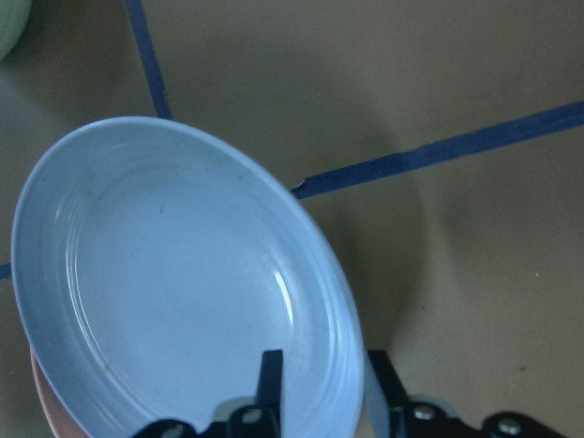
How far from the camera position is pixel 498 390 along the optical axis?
0.693 ft

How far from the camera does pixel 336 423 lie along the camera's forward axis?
0.650ft

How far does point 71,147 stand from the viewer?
202 mm

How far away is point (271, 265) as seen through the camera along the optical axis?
211 millimetres

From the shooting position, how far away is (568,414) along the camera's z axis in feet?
0.663

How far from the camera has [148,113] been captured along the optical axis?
25.2 centimetres

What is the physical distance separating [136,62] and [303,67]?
0.101 metres

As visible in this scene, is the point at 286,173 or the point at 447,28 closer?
the point at 447,28

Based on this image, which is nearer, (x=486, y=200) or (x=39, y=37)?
(x=486, y=200)

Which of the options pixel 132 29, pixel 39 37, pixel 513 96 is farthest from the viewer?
pixel 39 37

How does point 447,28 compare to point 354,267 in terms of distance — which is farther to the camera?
point 354,267

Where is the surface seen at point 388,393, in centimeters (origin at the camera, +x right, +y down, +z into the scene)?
(2.8, 5.1, 12.7)

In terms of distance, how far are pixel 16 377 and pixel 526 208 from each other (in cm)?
36.2

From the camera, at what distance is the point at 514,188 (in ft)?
0.640

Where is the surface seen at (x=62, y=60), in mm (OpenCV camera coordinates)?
(-141, -97, 266)

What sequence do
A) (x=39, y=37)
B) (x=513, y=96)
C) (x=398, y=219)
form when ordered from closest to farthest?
(x=513, y=96), (x=398, y=219), (x=39, y=37)

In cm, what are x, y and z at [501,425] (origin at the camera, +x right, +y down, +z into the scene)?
(5.1, 5.0, 10.5)

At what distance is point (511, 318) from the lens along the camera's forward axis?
0.204m

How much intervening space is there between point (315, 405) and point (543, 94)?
0.573ft

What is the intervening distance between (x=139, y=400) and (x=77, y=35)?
0.219 m

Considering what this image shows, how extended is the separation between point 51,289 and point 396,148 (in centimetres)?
20.6

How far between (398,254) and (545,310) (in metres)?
0.070

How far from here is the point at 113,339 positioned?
0.823ft
